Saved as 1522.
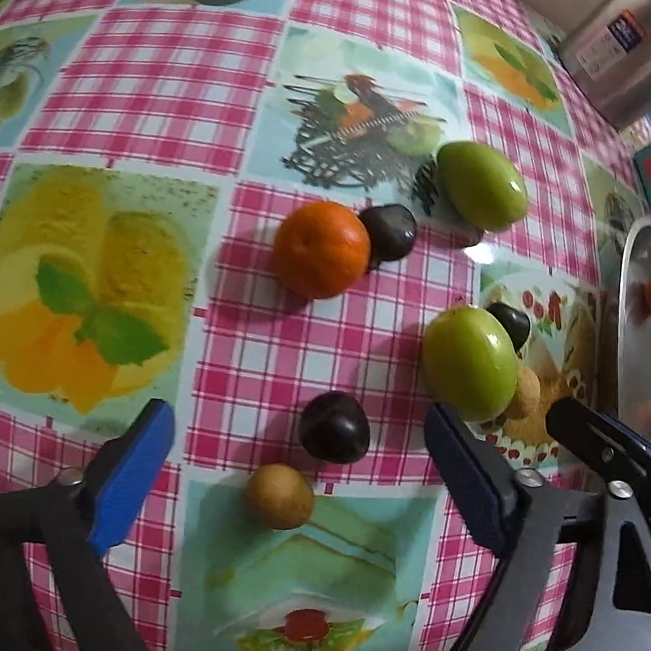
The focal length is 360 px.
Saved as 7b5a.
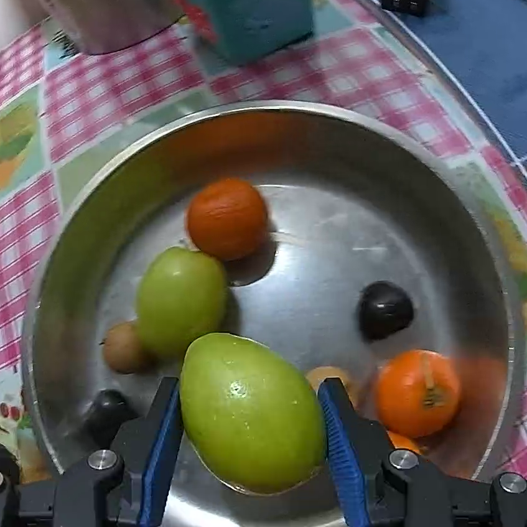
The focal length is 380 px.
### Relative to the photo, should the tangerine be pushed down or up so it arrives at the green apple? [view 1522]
Down

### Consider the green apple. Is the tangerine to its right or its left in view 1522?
Left

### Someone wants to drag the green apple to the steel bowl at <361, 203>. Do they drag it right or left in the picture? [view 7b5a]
Right

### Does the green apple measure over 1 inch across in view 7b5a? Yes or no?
Yes

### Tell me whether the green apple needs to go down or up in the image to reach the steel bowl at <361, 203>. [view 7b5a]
Up

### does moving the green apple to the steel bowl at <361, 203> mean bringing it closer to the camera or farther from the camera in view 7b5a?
Farther

